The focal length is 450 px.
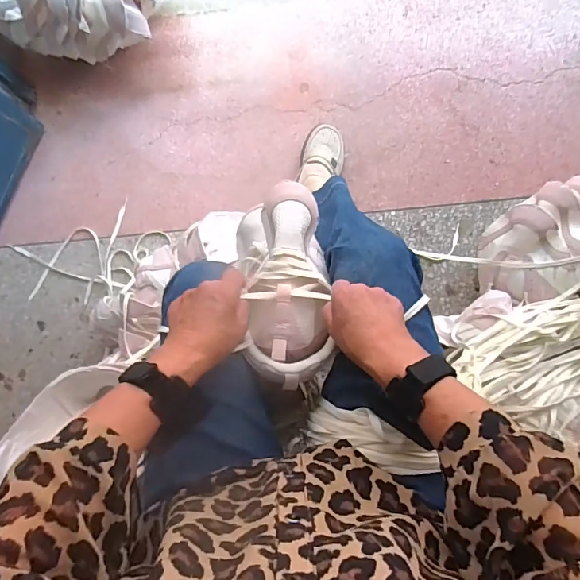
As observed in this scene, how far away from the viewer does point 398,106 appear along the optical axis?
1.022 metres

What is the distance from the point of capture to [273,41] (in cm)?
106.9

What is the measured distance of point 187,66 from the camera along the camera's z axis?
1.064m

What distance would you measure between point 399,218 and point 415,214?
3.7 cm

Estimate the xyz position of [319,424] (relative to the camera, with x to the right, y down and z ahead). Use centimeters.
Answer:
(3.4, 15.5, 51.3)

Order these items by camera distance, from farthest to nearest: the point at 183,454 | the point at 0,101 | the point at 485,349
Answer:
1. the point at 0,101
2. the point at 485,349
3. the point at 183,454

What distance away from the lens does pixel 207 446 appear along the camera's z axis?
49.1cm

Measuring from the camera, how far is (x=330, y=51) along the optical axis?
1054 millimetres

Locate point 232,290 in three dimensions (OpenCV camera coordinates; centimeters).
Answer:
(-5.8, 0.0, 44.5)

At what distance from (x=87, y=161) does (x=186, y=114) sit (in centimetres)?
25.6

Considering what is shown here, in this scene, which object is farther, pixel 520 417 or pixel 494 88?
pixel 494 88

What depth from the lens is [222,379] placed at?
50.0 cm

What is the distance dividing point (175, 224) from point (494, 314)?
668mm

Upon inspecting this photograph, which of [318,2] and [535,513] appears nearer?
[535,513]

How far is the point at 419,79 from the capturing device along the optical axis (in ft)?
3.407

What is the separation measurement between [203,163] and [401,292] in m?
0.667

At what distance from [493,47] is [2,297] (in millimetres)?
1278

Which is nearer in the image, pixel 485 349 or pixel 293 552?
pixel 293 552

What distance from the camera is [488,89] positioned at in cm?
103.2

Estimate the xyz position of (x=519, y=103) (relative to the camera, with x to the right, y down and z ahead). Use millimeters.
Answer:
(531, -432, 1031)

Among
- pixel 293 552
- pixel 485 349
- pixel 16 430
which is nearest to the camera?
pixel 293 552

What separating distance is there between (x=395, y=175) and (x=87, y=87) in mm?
749

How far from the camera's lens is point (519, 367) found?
740 mm
